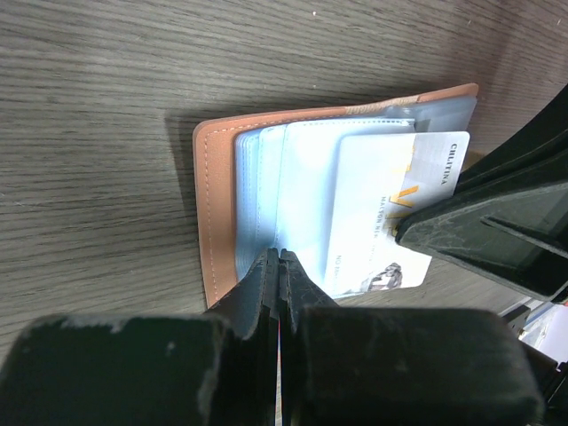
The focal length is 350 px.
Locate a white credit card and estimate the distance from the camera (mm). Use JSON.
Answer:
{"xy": [383, 200], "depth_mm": 148}

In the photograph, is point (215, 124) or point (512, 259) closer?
point (215, 124)

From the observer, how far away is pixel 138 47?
0.099 meters

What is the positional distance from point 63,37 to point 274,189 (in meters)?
0.078

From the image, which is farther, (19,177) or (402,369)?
(19,177)

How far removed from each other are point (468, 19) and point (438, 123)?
73 millimetres

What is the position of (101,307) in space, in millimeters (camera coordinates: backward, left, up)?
(-121, 64, -33)

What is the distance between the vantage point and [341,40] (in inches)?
5.50

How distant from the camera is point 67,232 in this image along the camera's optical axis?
0.106 m

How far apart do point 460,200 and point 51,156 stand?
147 mm

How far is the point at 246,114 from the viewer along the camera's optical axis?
127mm

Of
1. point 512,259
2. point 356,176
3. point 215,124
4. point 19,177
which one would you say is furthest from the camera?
point 512,259

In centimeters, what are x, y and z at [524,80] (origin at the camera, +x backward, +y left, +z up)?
(-24.1, -16.7, 9.4)

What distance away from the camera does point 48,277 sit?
4.24 inches

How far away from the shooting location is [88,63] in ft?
0.308

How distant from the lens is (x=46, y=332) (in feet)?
0.108

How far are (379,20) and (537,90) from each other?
18.6 centimetres

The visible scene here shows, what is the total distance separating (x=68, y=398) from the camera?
2.9 centimetres
